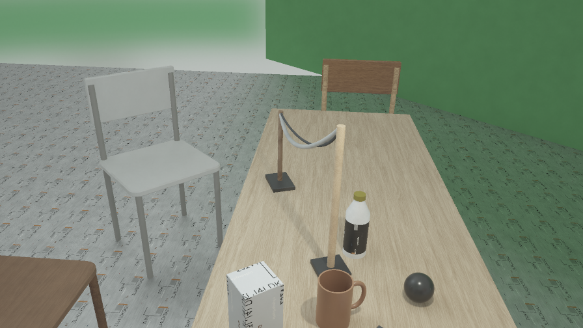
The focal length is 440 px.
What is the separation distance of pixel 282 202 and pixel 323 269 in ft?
1.172

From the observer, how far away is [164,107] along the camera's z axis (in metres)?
2.204

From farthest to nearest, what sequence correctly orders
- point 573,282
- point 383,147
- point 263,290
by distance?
point 573,282 → point 383,147 → point 263,290

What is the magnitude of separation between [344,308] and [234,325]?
0.755 ft

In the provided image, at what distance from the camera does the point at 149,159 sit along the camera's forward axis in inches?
82.52

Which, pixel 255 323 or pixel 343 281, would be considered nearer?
pixel 255 323

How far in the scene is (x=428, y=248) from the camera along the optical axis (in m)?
1.175

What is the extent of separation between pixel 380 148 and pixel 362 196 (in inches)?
29.13

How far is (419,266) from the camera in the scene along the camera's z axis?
1.105 meters

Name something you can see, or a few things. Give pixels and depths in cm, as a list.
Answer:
- bottle [356,227]: 108.5 cm
- mug [336,302]: 87.0 cm
- ball [419,287]: 95.4 cm

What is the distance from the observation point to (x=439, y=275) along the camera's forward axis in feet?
3.528

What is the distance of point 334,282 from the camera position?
0.936 meters

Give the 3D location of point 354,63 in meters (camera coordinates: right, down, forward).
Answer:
(0.338, -0.541, 2.369)

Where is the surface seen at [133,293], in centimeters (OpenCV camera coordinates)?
(-69.3, 56.7, 193.4)

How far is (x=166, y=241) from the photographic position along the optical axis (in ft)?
7.480

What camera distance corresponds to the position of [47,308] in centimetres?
122.2

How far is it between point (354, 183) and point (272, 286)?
2.658 feet

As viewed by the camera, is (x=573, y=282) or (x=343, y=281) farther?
(x=573, y=282)
